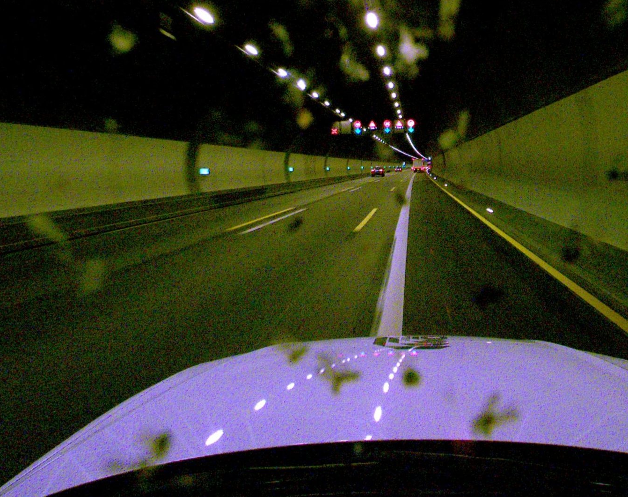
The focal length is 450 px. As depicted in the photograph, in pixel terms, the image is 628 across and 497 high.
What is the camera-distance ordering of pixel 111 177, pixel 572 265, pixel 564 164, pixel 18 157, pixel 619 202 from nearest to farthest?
pixel 572 265 < pixel 619 202 < pixel 564 164 < pixel 18 157 < pixel 111 177

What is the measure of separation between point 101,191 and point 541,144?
57.9 ft

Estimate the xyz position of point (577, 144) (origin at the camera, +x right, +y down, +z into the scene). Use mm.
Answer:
(5866, -2188, 9010)

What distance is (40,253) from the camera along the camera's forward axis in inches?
368

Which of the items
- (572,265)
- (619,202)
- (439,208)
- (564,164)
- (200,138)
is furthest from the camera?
(200,138)

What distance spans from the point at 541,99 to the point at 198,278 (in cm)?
938

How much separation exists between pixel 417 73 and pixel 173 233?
17.9 metres

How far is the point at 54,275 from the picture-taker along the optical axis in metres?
7.37

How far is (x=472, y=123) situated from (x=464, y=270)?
18484 mm

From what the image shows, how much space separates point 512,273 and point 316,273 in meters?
2.77

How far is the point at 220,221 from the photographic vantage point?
13.6 metres

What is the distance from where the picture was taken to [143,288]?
641cm

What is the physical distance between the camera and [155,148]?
24381mm

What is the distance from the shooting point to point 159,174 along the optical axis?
82.4ft

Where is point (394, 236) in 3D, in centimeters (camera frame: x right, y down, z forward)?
(179, -24, 977)

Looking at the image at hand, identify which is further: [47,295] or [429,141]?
[429,141]

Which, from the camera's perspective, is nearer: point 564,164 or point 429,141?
point 564,164

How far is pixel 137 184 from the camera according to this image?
76.7 ft

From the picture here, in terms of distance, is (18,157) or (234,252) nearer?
(234,252)

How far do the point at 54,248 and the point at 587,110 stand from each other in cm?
1083

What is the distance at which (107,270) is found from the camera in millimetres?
7428

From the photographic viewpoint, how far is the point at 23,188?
17.3 metres

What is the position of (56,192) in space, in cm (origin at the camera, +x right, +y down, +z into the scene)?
(-907, -220, 1860)
